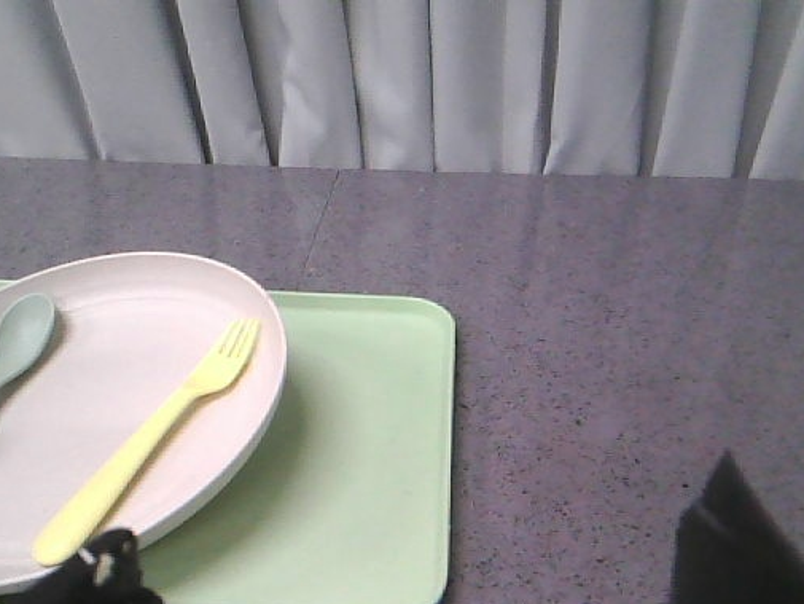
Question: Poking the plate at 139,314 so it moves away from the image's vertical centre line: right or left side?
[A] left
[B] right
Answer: B

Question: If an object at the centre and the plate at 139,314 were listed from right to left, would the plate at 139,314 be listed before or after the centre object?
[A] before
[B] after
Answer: B

